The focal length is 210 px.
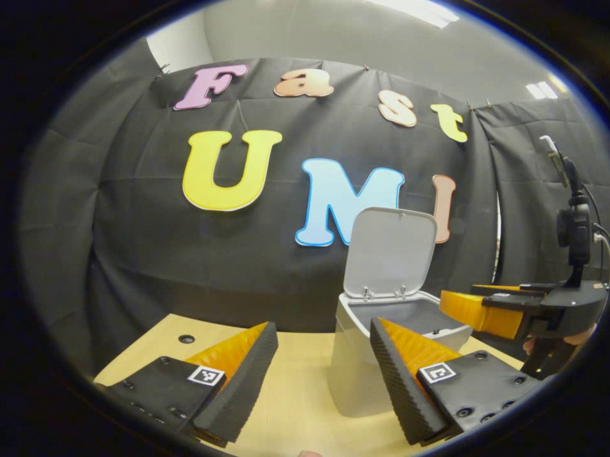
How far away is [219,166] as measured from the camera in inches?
25.65

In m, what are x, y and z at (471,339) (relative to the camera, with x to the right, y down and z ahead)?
(0.690, 0.530, 0.507)

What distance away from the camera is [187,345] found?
46.6 cm

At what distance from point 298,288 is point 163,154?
799mm

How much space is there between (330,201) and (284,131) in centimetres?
34.5

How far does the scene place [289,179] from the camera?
26.52 inches

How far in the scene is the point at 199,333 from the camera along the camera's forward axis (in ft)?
1.837

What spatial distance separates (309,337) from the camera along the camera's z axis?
25.34 inches

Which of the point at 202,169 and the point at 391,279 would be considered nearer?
the point at 391,279

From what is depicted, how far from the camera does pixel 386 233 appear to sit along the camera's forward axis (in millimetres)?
409

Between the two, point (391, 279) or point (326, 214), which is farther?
point (326, 214)

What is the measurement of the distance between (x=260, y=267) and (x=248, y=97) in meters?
0.772

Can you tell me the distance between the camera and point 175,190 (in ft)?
2.067

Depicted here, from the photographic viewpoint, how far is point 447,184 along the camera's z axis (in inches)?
28.45

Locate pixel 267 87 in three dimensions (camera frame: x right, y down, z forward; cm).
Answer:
(-17.3, -68.4, 66.4)

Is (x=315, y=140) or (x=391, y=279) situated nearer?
(x=391, y=279)

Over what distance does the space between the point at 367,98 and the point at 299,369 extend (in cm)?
117.6

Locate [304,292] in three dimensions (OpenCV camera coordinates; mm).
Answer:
(-3, 254, 682)

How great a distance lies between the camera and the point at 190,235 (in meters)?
0.637

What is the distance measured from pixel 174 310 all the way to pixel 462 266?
1300 millimetres

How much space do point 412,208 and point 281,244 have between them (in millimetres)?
521
